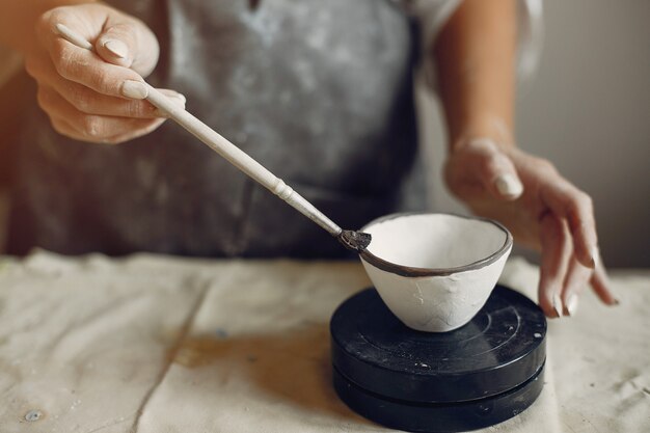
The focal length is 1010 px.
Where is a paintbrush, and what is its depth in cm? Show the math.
Location: (239, 158)
Opposite edges: (55, 27), (363, 248)
Size in pixels = √((363 - 55)² + (248 - 27)²) = 379 px
Actual size ≈ 21.2 cm
Distance from the camera = focal length · actual size / size in pixels = 1010 · 21.2 / 379 = 56.5 cm
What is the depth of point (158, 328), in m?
0.686
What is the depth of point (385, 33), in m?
0.828
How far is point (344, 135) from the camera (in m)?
0.825
